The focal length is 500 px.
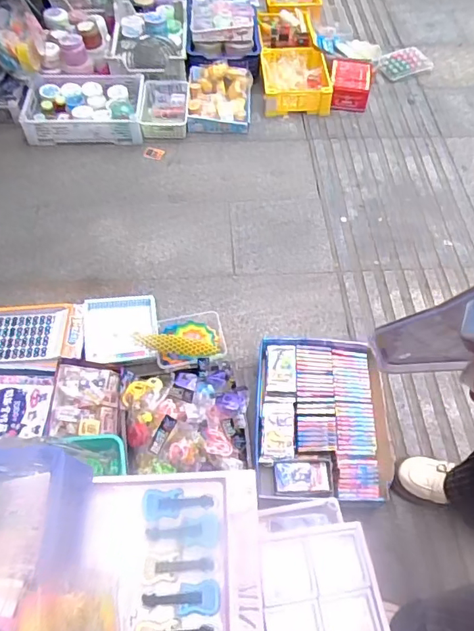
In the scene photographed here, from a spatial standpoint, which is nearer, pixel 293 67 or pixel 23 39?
pixel 23 39

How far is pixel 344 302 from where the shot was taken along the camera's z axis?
137.3 cm

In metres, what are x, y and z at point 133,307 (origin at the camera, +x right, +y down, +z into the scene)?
(-0.270, -0.021, 1.307)

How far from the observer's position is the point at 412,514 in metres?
1.070

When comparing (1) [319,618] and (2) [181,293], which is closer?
(1) [319,618]

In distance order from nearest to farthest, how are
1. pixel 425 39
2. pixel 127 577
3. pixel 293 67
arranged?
pixel 127 577 < pixel 293 67 < pixel 425 39

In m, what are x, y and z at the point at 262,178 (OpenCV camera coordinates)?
(0.084, -0.449, 1.623)

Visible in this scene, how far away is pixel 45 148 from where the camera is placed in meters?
1.657

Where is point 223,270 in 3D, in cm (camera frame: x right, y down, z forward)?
(-3.7, -12.8, 142.4)

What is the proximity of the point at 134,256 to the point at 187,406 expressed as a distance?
20.25 inches

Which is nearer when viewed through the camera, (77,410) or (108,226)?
(77,410)

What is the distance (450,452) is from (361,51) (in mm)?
1527

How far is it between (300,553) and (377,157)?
1324mm

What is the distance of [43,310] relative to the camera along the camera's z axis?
52.15 inches

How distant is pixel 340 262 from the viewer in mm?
1451

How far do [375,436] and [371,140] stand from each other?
107.4 cm

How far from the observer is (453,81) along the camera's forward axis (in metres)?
1.889

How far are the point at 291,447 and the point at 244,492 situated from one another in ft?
1.484

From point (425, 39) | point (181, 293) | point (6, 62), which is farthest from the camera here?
point (425, 39)

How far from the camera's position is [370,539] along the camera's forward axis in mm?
1060

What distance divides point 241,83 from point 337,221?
2.128 feet

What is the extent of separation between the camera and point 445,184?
162.4cm

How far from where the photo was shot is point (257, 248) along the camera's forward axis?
4.807ft
